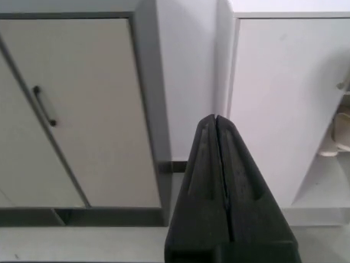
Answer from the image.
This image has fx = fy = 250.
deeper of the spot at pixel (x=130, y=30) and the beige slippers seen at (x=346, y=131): The beige slippers seen at (x=346, y=131)
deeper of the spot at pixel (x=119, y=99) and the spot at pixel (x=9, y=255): The spot at pixel (x=9, y=255)
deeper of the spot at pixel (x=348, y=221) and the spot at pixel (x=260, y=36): The spot at pixel (x=348, y=221)
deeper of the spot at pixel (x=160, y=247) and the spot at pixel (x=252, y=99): The spot at pixel (x=160, y=247)
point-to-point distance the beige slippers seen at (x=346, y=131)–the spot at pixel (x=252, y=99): 433 mm
